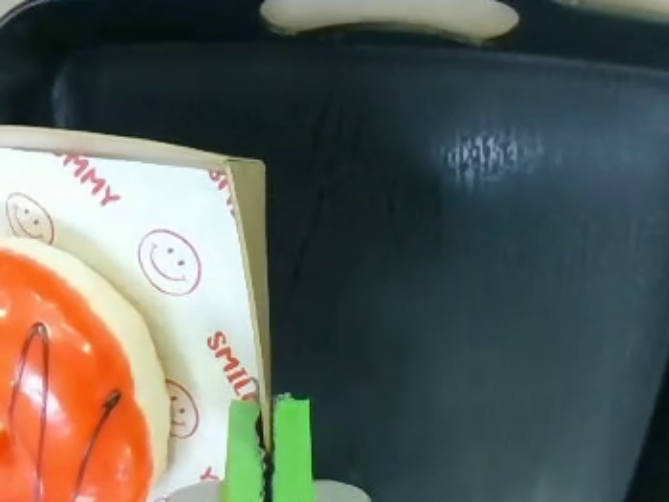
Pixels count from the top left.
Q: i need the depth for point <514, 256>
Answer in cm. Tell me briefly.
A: The picture puts point <514, 256> at a depth of 25.6cm.
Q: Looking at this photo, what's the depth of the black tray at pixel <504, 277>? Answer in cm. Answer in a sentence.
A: From where the picture was taken, the black tray at pixel <504, 277> is about 25.9cm away.
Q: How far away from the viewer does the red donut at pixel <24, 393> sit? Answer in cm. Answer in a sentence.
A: The red donut at pixel <24, 393> lies at roughly 14.3cm from the camera.
